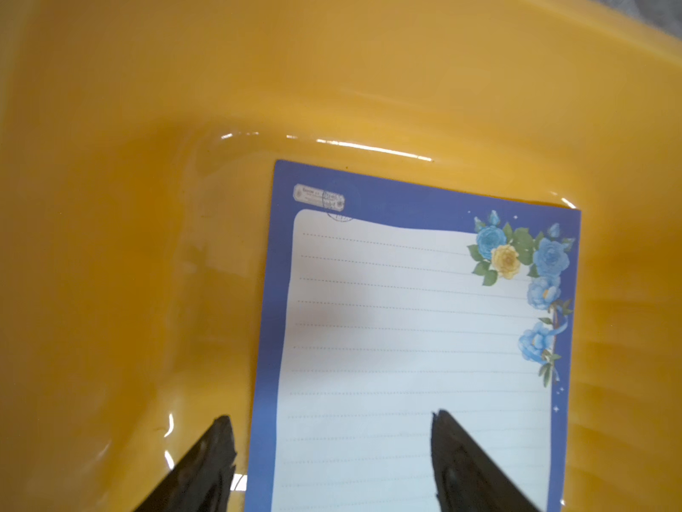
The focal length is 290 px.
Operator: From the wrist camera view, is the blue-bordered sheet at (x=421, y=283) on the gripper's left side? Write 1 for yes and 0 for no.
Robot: 0
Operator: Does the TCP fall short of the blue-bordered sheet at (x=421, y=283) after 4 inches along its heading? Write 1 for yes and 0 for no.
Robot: 0
